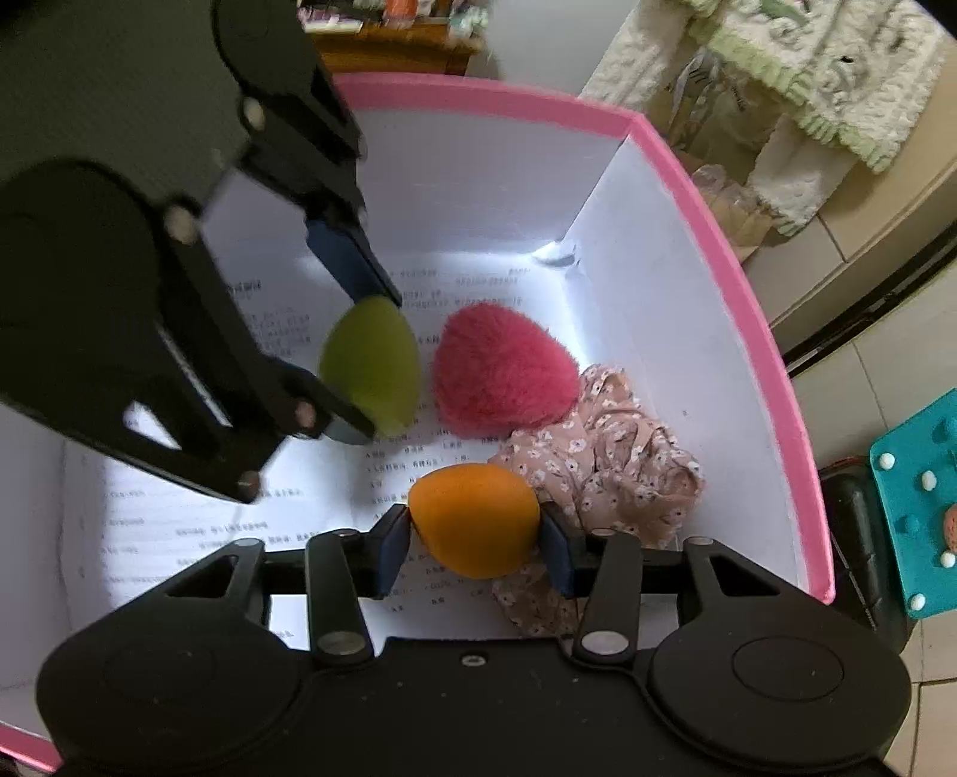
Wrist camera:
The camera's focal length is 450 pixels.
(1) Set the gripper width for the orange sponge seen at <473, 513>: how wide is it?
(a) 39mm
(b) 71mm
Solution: a
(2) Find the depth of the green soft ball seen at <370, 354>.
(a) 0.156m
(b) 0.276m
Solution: a
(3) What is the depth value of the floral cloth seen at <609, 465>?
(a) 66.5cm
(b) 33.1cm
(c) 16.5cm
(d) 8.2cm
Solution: c
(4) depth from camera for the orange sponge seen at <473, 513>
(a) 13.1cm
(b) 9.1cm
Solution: a
